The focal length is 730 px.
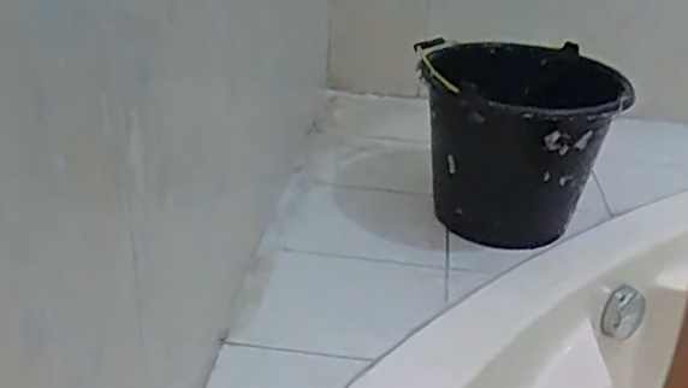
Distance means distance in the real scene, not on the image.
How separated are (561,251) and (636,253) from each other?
111 mm

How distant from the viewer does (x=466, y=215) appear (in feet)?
3.332

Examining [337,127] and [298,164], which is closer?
[298,164]

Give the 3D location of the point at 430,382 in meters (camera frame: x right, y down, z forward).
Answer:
(0.091, 0.200, 0.772)

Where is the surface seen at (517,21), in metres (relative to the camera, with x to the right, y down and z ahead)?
(0.311, -0.309, 1.300)

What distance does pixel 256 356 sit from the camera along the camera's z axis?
79.7cm

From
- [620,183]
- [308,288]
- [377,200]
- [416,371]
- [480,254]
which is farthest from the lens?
[620,183]

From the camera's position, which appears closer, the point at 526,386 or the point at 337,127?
the point at 526,386

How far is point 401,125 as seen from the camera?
139.1 cm

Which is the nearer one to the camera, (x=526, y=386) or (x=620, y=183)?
(x=526, y=386)

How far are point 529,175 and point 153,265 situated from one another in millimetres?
643

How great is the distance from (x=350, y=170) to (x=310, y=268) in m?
0.314

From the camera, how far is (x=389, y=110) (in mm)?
1444

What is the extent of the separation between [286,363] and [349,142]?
59.9 centimetres

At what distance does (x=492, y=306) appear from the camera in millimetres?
899

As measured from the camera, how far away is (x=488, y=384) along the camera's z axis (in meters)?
0.796

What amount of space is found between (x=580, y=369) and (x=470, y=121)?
0.335m

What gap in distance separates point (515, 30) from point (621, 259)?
19.28 inches

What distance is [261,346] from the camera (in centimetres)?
81.1

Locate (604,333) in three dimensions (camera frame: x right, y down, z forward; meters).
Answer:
(0.370, 0.197, 1.030)

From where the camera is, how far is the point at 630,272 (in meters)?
1.019

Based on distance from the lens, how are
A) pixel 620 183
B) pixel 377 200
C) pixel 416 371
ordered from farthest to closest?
pixel 620 183
pixel 377 200
pixel 416 371

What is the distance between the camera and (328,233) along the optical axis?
3.332 ft
